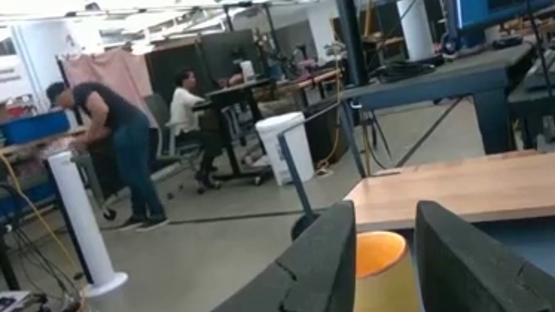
| point (70, 76)/point (253, 27) closer to camera | Point (70, 76) |
| d(point (525, 101), point (158, 222)) | 3.46 metres |
| larger camera distance point (525, 101) or point (158, 222) | Point (158, 222) |
